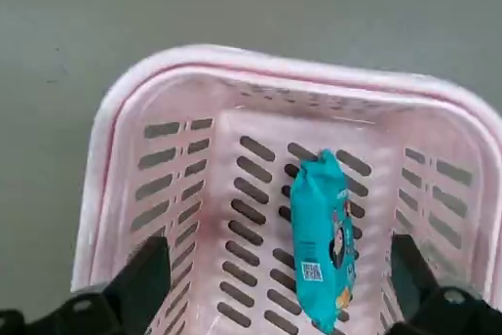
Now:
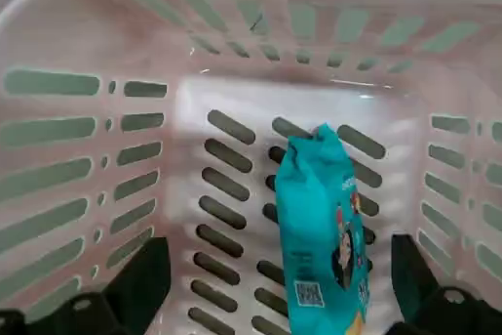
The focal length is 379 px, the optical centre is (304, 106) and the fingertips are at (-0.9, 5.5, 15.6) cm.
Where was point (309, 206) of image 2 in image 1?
[314, 209]
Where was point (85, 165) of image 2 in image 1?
[169, 178]
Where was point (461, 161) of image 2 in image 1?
[420, 183]
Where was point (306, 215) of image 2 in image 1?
[311, 216]
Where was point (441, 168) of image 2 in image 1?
[408, 186]
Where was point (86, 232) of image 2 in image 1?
[167, 221]
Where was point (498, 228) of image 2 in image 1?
[436, 229]
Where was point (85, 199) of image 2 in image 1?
[168, 200]
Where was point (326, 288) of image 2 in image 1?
[324, 268]
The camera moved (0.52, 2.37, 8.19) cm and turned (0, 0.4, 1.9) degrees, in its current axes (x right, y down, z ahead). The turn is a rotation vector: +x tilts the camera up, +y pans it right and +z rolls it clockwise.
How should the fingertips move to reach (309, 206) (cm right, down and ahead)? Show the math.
Match in image 1: (314, 209)
Lens distortion: small
Corrected for the turn = (314, 209) rotated by (0, -0.4, -1.9) degrees = (315, 209)
Shift in x = 315 − 309 = 6 px, too small to triangulate
Depth ≈ 19.1 cm
Right of the camera = (x − centre x) × depth / focal length = (309 − 304) × 19.1 / 379 = 0.3 cm
Down from the camera = (y − centre y) × depth / focal length = (206 − 106) × 19.1 / 379 = 5.0 cm
From the fingertips = (right, down, depth) − fingertips = (0.3, 5.0, 19.1) − (-0.9, 5.5, 15.6) = (1.2, -0.5, 3.5) cm
Between the fingers? no
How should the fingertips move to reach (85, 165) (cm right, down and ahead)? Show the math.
Match in image 1: (169, 178)
Lens distortion: small
Corrected for the turn = (169, 178) rotated by (0, -0.4, -1.9) degrees = (168, 183)
Shift in x = 168 − 85 = 83 px
Pixels from centre = 168 − 304 = -136 px
Depth = (focal length × move right − pixels from centre × move ahead) / shift = (379 × 0.52 − (-136) × 8.19) / 83 = (197.08 − (-1113.84)) / 83 = 1310.92 / 83 = 15.8 cm
Right of the camera = (x − centre x) × depth / focal length = (85 − 304) × 15.8 / 379 = -9.1 cm
Down from the camera = (y − centre y) × depth / focal length = (165 − 106) × 15.8 / 379 = 2.5 cm
From the fingertips = (right, down, depth) − fingertips = (-9.1, 2.5, 15.8) − (-0.9, 5.5, 15.6) = (-8.2, -3.0, 0.2) cm
Between the fingers? no
